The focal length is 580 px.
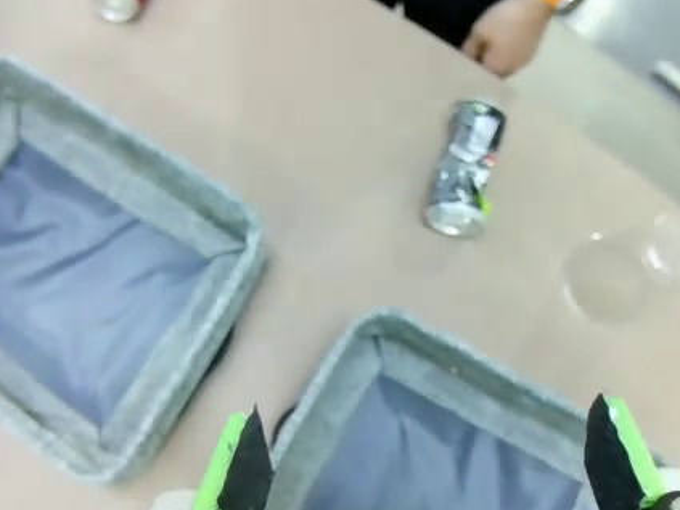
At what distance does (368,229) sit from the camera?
490mm

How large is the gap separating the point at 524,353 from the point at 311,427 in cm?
19.1

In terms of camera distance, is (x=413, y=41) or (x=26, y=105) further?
(x=413, y=41)

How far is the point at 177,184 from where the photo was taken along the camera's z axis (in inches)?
16.82

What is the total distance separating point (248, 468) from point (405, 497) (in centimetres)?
33.5

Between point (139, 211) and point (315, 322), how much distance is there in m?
0.170

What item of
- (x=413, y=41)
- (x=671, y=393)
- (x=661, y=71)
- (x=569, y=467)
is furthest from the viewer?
(x=661, y=71)

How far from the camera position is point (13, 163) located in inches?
18.13

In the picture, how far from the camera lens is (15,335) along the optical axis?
42.2cm

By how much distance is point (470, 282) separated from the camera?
488 millimetres

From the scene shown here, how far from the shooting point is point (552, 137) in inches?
21.36

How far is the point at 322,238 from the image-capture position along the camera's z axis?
483mm

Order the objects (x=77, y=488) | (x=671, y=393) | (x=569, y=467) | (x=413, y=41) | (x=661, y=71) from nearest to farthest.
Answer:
(x=77, y=488)
(x=569, y=467)
(x=671, y=393)
(x=413, y=41)
(x=661, y=71)

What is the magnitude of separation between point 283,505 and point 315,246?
0.206 metres

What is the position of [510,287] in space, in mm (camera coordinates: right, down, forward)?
(146, 27, 492)

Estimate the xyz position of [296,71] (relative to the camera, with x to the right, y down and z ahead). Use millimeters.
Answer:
(-42, -169, 527)

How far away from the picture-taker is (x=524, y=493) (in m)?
0.433

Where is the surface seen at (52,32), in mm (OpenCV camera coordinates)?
(-289, -219, 510)

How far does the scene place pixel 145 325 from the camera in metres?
0.439

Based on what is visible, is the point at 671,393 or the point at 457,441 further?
the point at 671,393

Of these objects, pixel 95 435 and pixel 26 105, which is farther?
pixel 26 105

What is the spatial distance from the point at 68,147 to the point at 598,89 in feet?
5.518

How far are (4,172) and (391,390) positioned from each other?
14.89 inches
